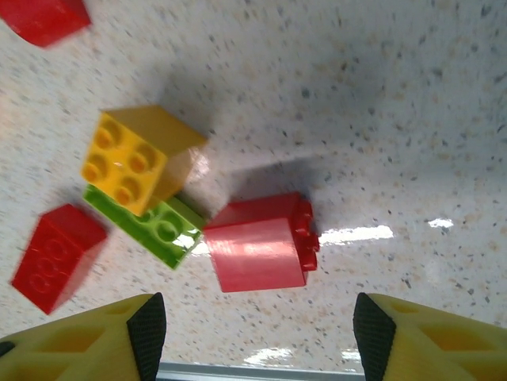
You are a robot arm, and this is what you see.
[request] If the image is covered over from the bottom upward, is the green brick at <169, 229> hidden before the yellow block at <143, 150>?
[reply] Yes.
[request] Imagine arms parked at each side of the frame. Which arm, left or right, would need to stretch more to reach the green brick at <169, 229>?
[reply] Right.
[request] In the camera's view, shifting the gripper which way, left or right, would narrow the sideways gap to the yellow block at <143, 150>?
[reply] Left.
